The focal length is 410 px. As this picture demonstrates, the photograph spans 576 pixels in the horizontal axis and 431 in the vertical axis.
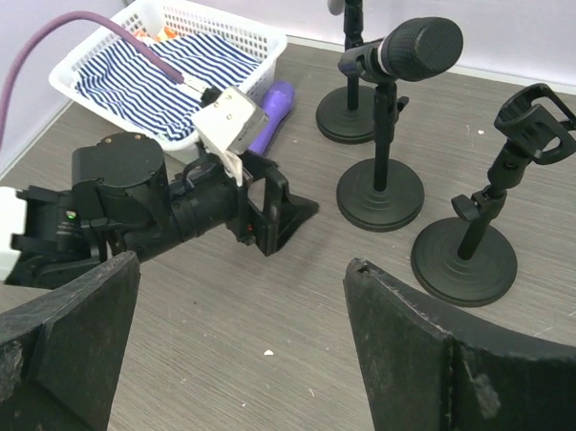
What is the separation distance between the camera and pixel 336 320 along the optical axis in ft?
1.611

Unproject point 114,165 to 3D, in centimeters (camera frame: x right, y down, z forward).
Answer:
(-12.7, -3.7, 29.1)

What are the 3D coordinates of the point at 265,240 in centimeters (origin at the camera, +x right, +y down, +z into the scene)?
(-2.3, 2.5, 40.4)

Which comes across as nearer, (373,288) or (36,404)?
(36,404)

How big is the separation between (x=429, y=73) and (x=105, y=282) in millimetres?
278

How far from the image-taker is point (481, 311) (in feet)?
1.562

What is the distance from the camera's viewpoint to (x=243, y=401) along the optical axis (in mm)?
457

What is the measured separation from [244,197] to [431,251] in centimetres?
25.3

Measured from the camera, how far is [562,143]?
29.8 cm

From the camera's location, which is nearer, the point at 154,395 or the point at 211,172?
the point at 211,172

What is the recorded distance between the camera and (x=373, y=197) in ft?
1.804

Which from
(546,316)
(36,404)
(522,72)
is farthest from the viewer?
(522,72)

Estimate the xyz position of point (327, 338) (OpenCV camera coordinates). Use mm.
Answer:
(44, 143, 482)

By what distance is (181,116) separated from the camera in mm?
631

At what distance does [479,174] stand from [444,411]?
0.544m

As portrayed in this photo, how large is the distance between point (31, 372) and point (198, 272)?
482 mm

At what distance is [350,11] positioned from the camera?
495 mm

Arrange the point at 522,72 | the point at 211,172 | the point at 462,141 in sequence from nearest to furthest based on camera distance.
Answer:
the point at 211,172 < the point at 462,141 < the point at 522,72

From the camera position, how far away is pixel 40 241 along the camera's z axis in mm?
293

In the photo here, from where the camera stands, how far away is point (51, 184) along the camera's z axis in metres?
0.671

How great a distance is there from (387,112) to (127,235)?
0.910ft

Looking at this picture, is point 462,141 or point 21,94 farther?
point 21,94

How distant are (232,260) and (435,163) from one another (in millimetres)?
307
